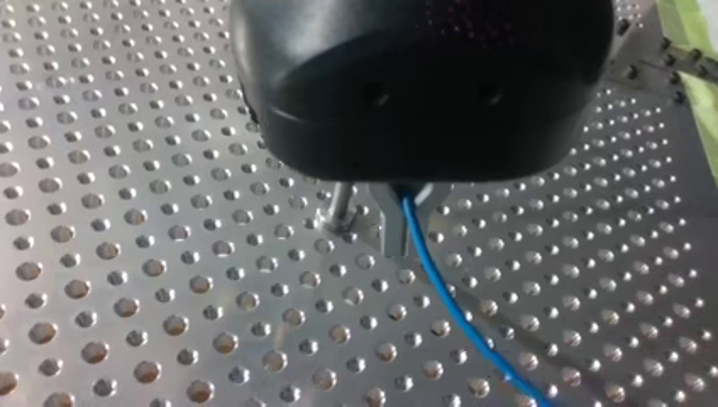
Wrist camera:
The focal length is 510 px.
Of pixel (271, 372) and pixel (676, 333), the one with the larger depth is pixel (676, 333).
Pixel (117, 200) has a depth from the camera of 23 cm.
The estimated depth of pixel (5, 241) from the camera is 20 cm.
